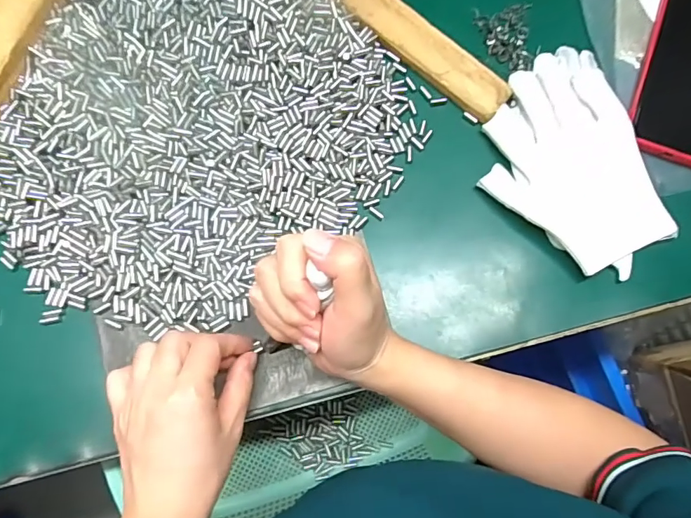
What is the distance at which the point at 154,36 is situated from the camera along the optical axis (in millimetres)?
386

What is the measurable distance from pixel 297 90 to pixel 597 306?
29.0cm

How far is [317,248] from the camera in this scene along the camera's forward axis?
0.773 ft

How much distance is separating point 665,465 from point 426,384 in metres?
0.148

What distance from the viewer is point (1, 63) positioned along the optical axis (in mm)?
381

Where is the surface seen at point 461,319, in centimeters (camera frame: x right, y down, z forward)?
(8.8, 4.6, 34.8)

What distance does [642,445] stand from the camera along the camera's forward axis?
0.280m

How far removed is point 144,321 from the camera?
0.344 meters

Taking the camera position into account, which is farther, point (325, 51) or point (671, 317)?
point (671, 317)

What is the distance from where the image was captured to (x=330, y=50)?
1.282 ft

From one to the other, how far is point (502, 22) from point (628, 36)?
4.21 inches

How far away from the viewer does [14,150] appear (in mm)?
369

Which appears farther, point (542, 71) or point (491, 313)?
point (542, 71)

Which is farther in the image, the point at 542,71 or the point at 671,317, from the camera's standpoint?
the point at 671,317

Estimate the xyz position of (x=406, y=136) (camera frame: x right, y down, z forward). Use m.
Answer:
(0.050, -0.098, 0.382)

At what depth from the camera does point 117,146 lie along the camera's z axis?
37.5 centimetres

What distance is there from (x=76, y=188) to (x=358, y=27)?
0.839ft

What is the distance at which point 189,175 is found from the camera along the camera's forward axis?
0.366 meters

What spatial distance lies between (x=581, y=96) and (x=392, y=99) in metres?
0.152

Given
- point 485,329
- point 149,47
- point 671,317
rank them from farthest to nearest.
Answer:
point 671,317 > point 149,47 > point 485,329

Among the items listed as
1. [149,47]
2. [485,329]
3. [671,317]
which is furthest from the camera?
[671,317]

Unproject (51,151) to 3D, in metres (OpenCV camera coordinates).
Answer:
(-0.222, -0.081, 0.372)

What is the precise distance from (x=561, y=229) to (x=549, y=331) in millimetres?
78
